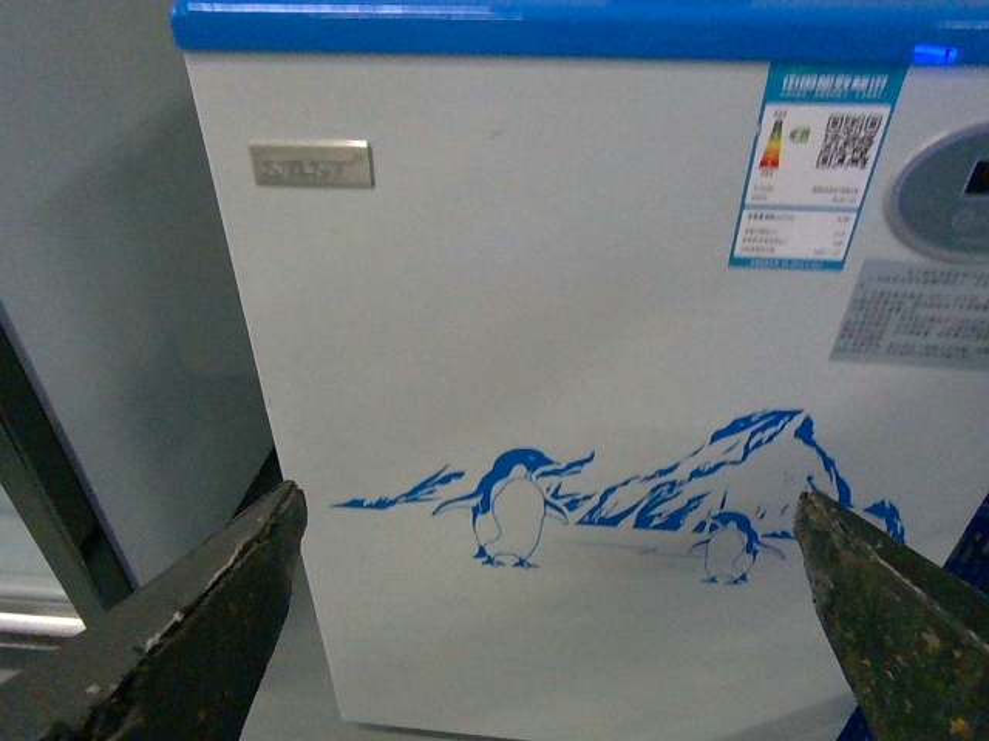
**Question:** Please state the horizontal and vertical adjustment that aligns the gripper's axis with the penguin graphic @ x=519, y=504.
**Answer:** It's 0.011 meters right and 0.244 meters down.

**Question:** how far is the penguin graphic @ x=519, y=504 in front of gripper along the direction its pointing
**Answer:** Estimated 0.277 meters.

